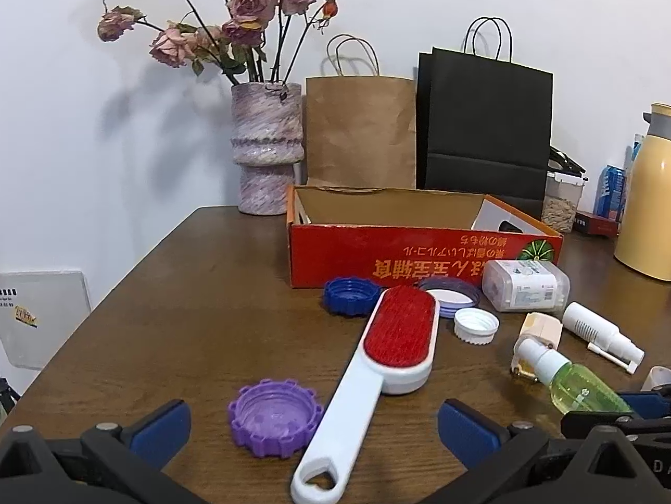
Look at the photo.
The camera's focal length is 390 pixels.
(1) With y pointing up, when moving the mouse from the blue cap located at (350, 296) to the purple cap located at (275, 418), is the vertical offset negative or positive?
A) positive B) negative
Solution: B
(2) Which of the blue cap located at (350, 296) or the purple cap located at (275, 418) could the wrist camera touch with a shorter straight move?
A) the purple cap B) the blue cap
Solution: A
